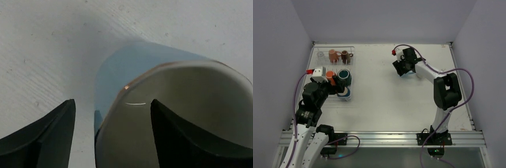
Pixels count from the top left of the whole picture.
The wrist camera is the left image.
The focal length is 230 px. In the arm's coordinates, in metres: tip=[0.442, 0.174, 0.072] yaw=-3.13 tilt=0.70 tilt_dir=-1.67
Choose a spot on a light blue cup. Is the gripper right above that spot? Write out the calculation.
Light blue cup: pixel (178, 95)
Spot straight below the gripper: (106, 81)
Error right in the picture ~ 0.061 m
Error up in the picture ~ -0.013 m
Picture right, in the arm's axes = (cos(yaw), sin(yaw)) = (cos(-3.13), sin(-3.13)) = (-1.000, -0.012)
Picture up, in the arm's axes = (-sin(yaw), cos(yaw)) = (0.012, -1.000)
Move = error right * picture right + error up * picture up = 0.061 * (-1.000, -0.012) + (-0.013) * (0.012, -1.000) = (-0.061, 0.012) m
Target = tip + move = (0.442, 0.174) + (-0.061, 0.012) = (0.381, 0.186) m
Distance to move = sqrt((-0.061)**2 + 0.012**2) = 0.062 m
Lined up (within 0.02 m)? 0.062 >= 0.02, so no
